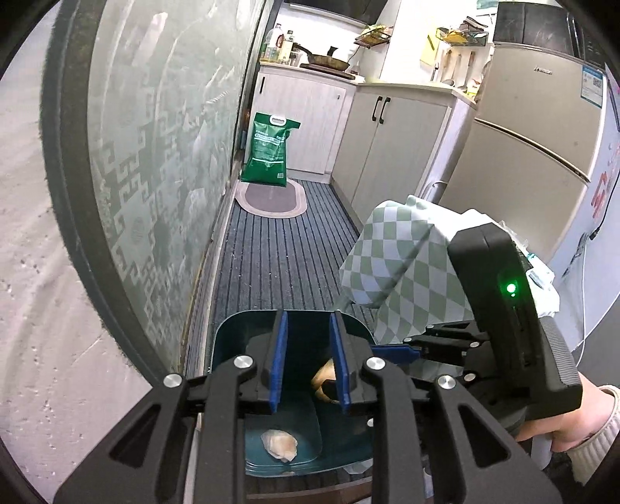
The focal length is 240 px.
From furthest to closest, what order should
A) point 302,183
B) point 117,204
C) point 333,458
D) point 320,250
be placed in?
1. point 302,183
2. point 320,250
3. point 333,458
4. point 117,204

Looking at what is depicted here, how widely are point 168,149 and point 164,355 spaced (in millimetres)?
275

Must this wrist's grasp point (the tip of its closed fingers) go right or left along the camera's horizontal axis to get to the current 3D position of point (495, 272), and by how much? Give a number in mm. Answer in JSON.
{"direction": "right", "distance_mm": 68}

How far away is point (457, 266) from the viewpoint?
0.076 metres

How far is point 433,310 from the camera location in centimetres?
26.3

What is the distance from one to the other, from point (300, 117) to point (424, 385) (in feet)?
4.867

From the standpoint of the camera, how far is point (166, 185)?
253 millimetres

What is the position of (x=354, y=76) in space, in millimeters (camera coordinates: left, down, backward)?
(-286, -1098, -1121)

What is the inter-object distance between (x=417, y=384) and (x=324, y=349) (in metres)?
0.326

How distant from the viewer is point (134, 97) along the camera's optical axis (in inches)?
4.64

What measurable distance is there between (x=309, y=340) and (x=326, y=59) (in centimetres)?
169.1

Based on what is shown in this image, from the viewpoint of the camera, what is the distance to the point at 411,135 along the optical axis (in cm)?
70.9

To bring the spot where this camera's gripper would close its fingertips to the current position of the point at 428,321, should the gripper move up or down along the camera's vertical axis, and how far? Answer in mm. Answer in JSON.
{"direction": "down", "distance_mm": 49}

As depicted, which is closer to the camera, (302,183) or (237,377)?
(237,377)

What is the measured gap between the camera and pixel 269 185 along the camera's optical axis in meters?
1.342

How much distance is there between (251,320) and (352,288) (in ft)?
0.616

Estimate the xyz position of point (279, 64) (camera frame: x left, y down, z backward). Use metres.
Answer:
(0.159, -1.091, -1.019)

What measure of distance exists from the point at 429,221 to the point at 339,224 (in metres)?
0.893

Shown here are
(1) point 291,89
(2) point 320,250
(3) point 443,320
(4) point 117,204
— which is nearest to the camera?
(4) point 117,204

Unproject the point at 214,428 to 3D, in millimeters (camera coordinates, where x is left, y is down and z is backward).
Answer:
(26, 48, -49)

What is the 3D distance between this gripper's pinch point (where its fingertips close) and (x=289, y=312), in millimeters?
193

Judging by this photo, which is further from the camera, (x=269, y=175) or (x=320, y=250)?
(x=269, y=175)

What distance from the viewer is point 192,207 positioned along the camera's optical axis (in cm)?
39.4

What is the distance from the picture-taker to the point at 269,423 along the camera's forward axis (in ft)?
1.315

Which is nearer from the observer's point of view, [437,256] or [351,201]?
[437,256]

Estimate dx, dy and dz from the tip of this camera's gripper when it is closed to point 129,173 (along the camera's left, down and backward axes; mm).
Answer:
(152, -105, -20)

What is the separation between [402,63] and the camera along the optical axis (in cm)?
104.5
